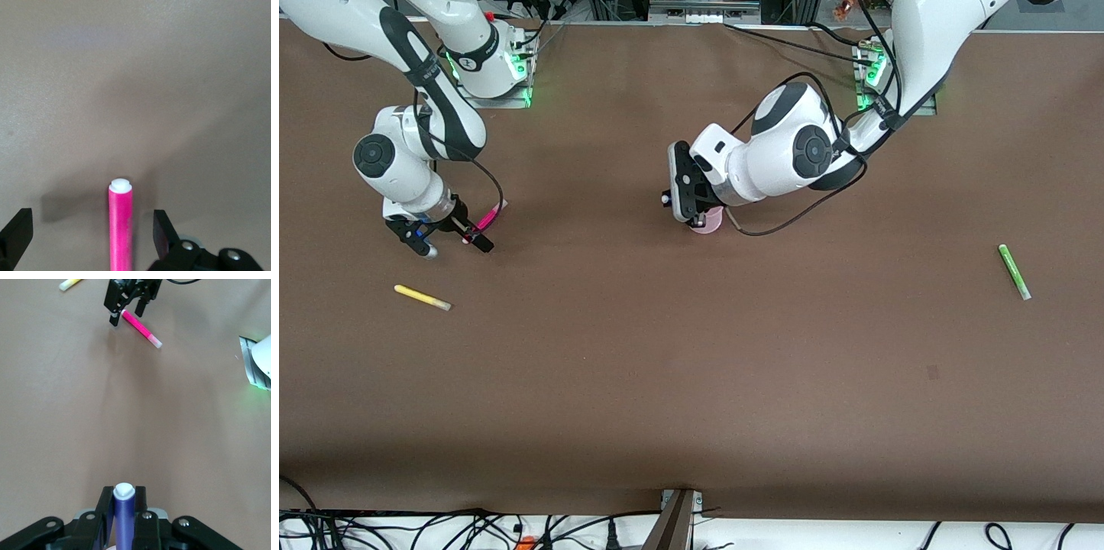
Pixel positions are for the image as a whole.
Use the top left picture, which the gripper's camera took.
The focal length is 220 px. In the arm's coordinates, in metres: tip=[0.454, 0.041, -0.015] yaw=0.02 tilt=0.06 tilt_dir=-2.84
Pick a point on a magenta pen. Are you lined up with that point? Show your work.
Magenta pen: at (119, 226)
Where the gripper would land: (95, 215)
Gap right in the picture ~ 0.018 m
Gap up in the picture ~ 0.001 m
Picture right, in the arm's axes = (cos(yaw), sin(yaw)) = (cos(0.02), sin(0.02)) = (1.000, 0.020)
Picture up, in the arm's axes = (-sin(yaw), cos(yaw)) = (-0.020, 1.000)
Move = gap right * picture right + gap up * picture up = 0.018 * (1.000, 0.020) + 0.001 * (-0.020, 1.000) = (0.018, 0.001) m
New position = tip + move = (0.454, 0.041) + (0.018, 0.001) = (0.472, 0.042) m
Distance to move = sqrt(0.018**2 + 0.001**2) = 0.018 m
Lined up (within 0.02 m)? 0.018 < 0.02, so yes
